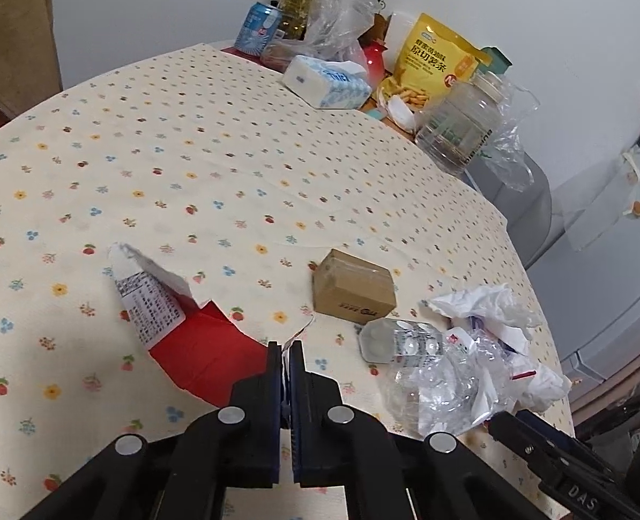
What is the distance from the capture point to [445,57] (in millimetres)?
666

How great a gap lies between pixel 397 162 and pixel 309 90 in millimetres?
174

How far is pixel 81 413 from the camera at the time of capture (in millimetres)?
96

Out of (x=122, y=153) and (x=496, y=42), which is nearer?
(x=122, y=153)

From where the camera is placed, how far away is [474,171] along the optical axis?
0.951m

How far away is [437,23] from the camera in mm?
629

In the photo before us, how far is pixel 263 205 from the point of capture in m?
0.243

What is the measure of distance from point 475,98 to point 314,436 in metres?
0.651

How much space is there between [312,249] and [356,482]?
0.190 m

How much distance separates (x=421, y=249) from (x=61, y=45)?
4.814 ft

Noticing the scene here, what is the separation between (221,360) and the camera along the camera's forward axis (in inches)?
5.01

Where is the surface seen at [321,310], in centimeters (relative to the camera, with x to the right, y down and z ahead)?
(0.1, 3.1, 20.1)

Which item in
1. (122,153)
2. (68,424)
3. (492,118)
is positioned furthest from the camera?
(492,118)

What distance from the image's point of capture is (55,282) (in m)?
0.123

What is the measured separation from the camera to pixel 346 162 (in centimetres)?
38.1

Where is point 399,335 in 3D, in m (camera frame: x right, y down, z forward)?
(0.045, 0.042, 0.179)

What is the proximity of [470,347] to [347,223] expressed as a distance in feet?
0.475

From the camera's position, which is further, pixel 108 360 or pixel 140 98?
pixel 140 98

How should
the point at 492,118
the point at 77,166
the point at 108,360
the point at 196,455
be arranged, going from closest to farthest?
the point at 196,455, the point at 108,360, the point at 77,166, the point at 492,118

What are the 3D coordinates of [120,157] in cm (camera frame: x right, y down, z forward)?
(-14.3, -7.6, 20.0)

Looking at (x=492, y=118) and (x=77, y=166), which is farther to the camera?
(x=492, y=118)

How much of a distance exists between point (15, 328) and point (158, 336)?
7.2 centimetres

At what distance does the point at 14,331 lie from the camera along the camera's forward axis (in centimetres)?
9.6
